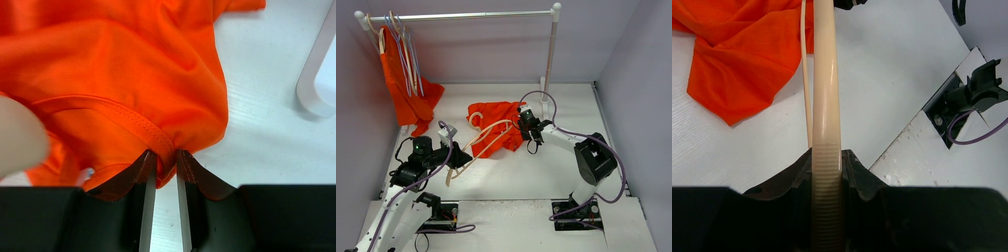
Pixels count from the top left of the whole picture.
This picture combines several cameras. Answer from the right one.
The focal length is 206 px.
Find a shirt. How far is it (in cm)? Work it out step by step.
Position in the image: (739, 57)
Endpoints: (691, 63), (799, 63)
Span in pixels = 799 - 691 = 108 px
Actual span ≈ 15.0 cm
Depth = focal length · actual span / span in pixels = 206 · 15.0 / 108 = 28.6 cm
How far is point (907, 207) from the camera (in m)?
0.031
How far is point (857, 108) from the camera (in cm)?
40.4
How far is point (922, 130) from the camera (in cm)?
47.9
